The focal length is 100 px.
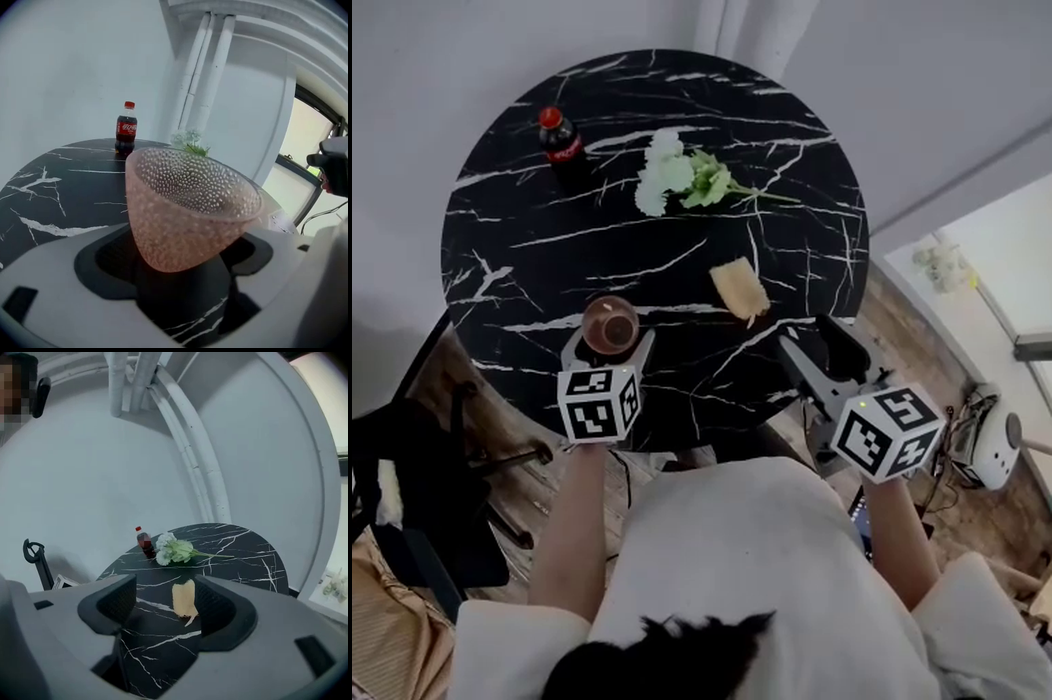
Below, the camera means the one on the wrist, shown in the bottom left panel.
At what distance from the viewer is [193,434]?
501 mm

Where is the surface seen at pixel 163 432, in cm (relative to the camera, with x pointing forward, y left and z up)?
(85.5, 8.7, 98.4)

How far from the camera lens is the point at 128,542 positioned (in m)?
0.868

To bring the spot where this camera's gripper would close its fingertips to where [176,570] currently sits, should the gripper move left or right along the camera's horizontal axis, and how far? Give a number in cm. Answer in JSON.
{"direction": "right", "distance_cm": 2.9}

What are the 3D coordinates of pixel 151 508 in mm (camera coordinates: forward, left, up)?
(916, 207, 160)

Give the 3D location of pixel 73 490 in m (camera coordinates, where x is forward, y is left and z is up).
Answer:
(0.608, 0.838, 0.307)

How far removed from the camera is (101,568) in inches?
30.79

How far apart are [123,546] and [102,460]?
79.9 cm

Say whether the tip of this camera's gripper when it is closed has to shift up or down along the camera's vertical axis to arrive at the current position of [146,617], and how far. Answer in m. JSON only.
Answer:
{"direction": "down", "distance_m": 0.183}

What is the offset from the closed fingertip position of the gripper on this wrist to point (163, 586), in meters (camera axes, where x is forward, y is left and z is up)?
(0.195, 0.012, -0.140)

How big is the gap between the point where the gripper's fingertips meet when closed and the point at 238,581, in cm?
24.1

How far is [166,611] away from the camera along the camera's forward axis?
0.697ft

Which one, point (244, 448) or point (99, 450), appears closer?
point (244, 448)

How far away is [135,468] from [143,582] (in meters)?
0.896

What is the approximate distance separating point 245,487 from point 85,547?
1.317 meters

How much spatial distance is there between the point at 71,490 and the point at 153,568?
3.083 feet

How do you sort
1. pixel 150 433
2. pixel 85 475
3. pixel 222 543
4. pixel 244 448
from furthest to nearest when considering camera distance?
pixel 150 433
pixel 85 475
pixel 244 448
pixel 222 543

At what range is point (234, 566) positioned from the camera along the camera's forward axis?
27.6 cm

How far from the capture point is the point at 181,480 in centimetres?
99.1

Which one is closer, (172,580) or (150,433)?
(172,580)

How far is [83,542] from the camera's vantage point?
2.291ft

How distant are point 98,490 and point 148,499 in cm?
45.1

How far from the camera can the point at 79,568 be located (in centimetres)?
69.1

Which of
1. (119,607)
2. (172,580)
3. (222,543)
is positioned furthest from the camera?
(222,543)

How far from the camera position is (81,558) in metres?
0.697

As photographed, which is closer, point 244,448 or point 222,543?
point 222,543

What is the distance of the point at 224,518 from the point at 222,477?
0.261m
